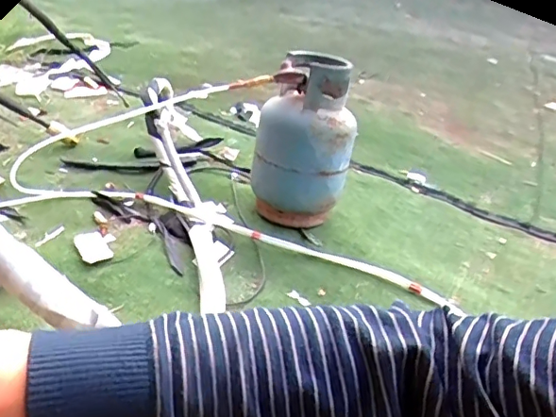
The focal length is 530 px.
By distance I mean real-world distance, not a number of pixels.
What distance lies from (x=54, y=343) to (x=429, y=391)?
19.5 cm

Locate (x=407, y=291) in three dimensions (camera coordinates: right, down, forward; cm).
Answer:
(29.8, 19.0, 122.8)

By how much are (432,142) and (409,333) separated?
1887 mm

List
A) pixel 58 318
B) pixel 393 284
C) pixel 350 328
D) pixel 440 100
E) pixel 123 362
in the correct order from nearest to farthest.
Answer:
pixel 123 362, pixel 350 328, pixel 58 318, pixel 393 284, pixel 440 100

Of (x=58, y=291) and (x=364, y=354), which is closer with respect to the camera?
(x=364, y=354)

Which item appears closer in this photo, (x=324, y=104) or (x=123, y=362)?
(x=123, y=362)

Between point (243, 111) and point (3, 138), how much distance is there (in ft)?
2.950

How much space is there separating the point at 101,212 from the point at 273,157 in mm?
475

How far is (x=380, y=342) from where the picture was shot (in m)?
0.286

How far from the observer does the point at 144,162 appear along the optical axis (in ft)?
5.363

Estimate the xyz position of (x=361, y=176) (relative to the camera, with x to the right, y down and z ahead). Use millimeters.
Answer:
(265, -101, 1702)

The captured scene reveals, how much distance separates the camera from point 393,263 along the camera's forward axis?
1342mm

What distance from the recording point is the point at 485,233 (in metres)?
1.572

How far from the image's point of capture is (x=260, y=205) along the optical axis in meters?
1.442

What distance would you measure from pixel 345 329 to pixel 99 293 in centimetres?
94.3

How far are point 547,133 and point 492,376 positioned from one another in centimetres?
221.0

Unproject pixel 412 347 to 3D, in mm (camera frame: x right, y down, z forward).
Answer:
(71, 74, 282)

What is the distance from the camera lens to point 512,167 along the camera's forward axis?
2004 mm

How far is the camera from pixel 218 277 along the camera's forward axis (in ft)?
4.038

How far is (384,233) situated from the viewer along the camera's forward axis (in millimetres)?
1435

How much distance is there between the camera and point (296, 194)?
1356mm

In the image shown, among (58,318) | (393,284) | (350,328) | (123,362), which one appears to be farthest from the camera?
(393,284)

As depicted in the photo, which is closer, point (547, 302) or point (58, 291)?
point (58, 291)
